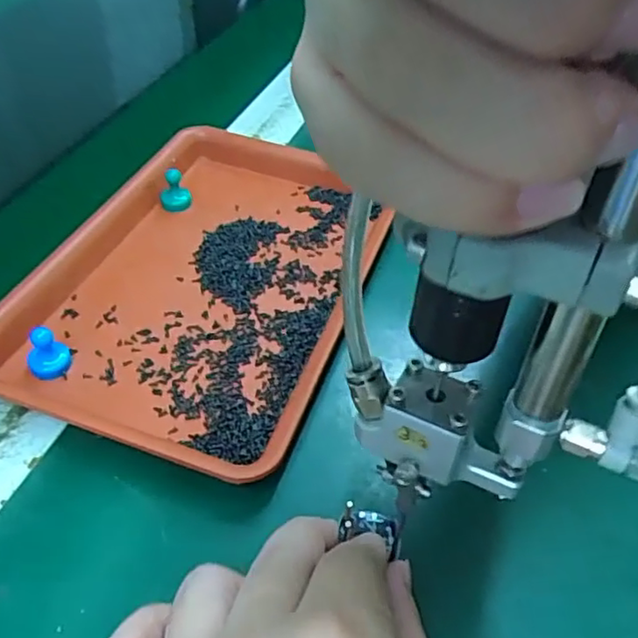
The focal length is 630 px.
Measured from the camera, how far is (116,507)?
25.5 cm

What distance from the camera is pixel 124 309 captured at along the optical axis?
32.6 centimetres

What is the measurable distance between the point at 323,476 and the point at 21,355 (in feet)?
0.506

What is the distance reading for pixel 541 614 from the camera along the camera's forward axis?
23.0cm

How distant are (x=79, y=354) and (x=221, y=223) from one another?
13.0cm

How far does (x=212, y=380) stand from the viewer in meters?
0.299

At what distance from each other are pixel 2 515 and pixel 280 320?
0.153 metres

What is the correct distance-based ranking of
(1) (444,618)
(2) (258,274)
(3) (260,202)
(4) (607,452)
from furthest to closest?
1. (3) (260,202)
2. (2) (258,274)
3. (1) (444,618)
4. (4) (607,452)

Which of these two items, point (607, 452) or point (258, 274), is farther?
point (258, 274)

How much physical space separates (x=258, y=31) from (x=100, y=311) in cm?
55.5

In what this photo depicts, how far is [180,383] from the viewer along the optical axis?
0.297m

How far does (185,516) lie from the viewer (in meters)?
0.255

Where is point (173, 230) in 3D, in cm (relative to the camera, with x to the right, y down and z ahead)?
(-8.9, -5.4, 38.1)

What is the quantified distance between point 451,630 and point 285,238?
0.231 meters

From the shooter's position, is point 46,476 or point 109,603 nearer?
point 109,603

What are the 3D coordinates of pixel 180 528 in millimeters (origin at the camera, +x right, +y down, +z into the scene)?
(-56, 84, 251)

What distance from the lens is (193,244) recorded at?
14.54 inches

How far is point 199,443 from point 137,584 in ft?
0.202

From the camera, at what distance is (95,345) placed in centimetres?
31.0

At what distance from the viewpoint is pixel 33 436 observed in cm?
27.4

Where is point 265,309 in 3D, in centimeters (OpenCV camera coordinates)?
(-2.9, -0.5, 33.4)

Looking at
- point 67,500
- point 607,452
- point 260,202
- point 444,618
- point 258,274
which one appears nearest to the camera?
point 607,452

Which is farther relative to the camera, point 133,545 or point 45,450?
point 45,450
